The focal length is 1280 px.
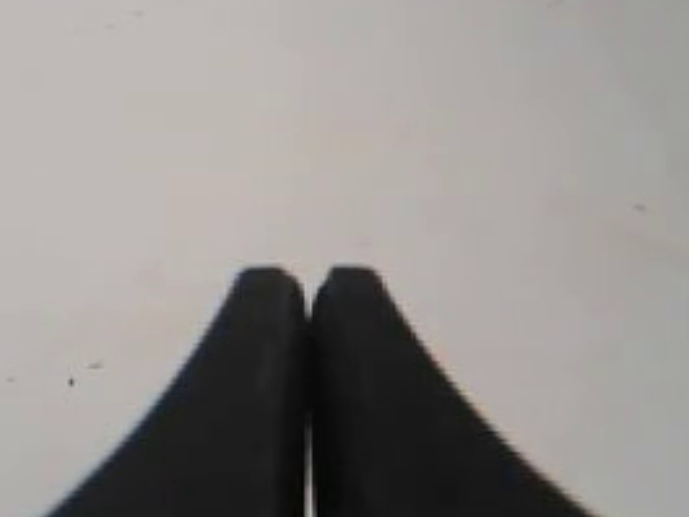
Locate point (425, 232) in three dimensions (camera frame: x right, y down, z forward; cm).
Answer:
(2.5, -0.8, 40.3)

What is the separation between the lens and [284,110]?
453mm

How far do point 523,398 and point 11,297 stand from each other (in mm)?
152

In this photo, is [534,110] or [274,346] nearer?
[274,346]

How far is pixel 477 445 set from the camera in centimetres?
8.7

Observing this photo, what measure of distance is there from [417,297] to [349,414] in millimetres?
291

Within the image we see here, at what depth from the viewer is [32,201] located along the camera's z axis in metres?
0.42

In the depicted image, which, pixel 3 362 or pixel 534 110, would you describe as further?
pixel 534 110

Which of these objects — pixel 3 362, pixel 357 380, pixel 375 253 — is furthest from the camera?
pixel 375 253

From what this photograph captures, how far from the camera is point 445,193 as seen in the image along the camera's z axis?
418mm

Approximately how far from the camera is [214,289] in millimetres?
385

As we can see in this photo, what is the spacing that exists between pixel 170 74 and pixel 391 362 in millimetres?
386

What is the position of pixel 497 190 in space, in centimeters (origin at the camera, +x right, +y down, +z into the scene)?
(5.0, -2.2, 41.9)

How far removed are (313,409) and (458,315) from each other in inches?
10.82

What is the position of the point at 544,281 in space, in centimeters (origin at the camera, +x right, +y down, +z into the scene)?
(5.9, 0.6, 38.7)

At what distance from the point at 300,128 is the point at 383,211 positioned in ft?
0.18

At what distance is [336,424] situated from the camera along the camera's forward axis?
0.09m

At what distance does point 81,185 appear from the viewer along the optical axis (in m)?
0.42

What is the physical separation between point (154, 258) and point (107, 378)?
49 millimetres

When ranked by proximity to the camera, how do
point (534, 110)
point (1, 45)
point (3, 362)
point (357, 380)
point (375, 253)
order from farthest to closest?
point (1, 45) > point (534, 110) > point (375, 253) > point (3, 362) > point (357, 380)

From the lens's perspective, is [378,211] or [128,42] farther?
[128,42]

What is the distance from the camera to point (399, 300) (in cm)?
38.2

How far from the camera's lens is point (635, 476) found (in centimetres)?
33.4
